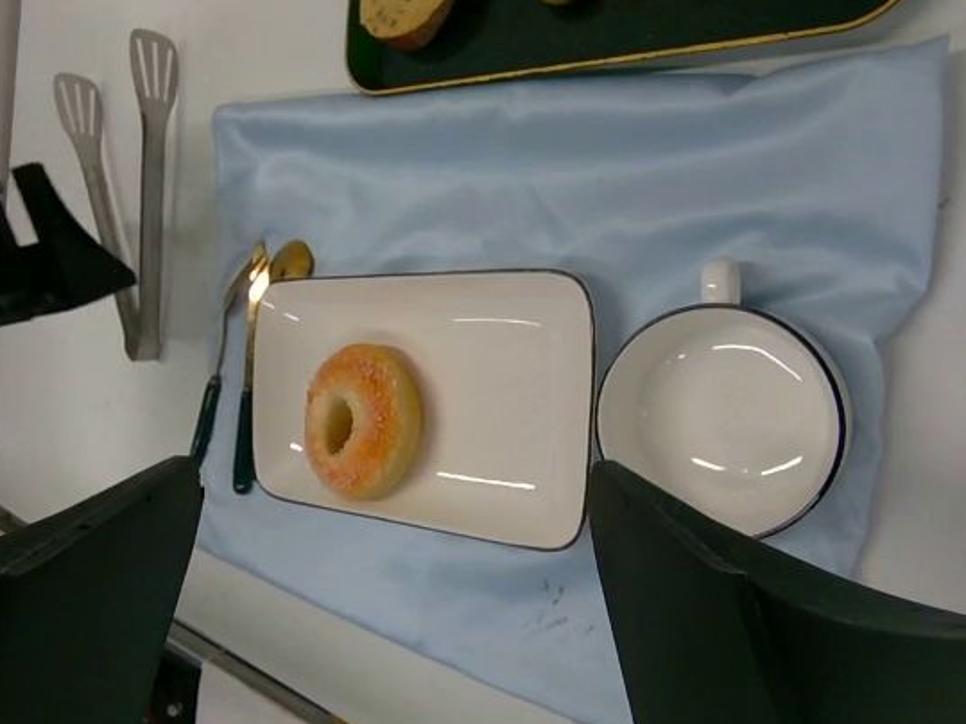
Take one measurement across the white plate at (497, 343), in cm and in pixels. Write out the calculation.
Physical span ≈ 15.2 cm
Edges: (418, 524), (428, 275)
Span in pixels = √((428 - 418)² + (524 - 275)²) = 249 px
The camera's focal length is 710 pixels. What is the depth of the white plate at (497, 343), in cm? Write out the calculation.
Distance = focal length × physical span / span in pixels = 710 × 15.2 / 249 = 43.3 cm
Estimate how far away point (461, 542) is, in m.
0.438
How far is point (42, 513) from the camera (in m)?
0.734
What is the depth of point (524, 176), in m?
0.403
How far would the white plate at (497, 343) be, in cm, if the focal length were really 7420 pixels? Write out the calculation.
Distance = focal length × physical span / span in pixels = 7420 × 15.2 / 249 = 452.9 cm
